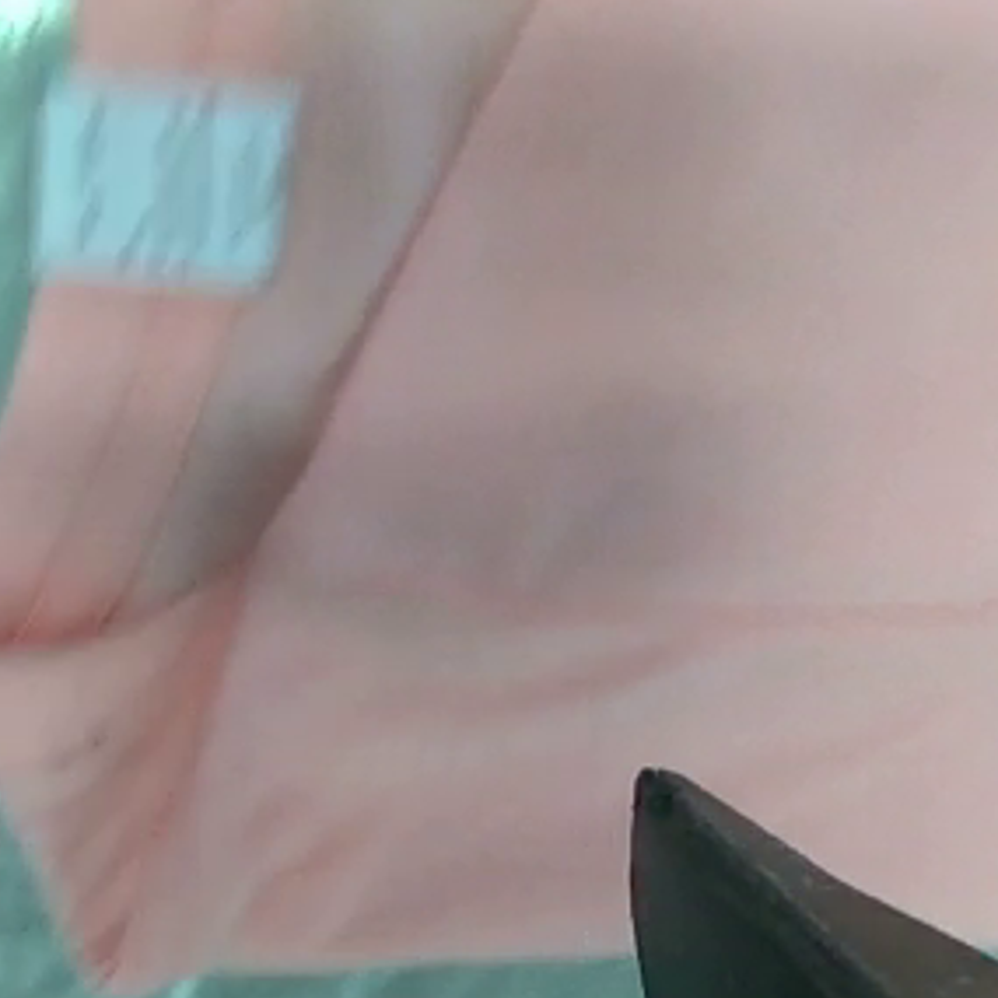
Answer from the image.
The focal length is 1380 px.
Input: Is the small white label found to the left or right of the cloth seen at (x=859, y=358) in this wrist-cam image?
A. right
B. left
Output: B
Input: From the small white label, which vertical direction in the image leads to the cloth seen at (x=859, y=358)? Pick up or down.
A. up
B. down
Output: B
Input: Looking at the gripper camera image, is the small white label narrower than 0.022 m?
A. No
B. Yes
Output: A
